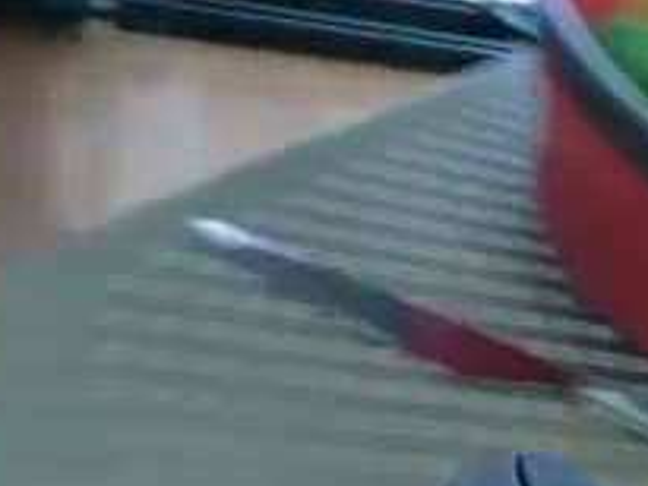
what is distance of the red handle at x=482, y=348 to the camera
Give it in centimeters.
27.2cm
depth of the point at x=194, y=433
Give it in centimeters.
22.9cm
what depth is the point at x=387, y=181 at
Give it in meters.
0.319m
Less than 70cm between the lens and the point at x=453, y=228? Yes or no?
yes
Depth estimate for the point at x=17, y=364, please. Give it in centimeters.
23.1cm
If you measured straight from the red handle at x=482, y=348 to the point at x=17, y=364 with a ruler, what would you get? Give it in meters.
0.117m
